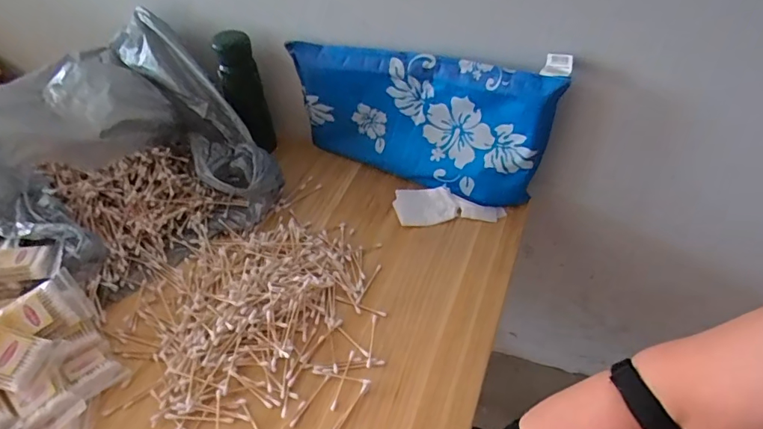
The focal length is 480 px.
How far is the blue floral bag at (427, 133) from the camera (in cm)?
65.6
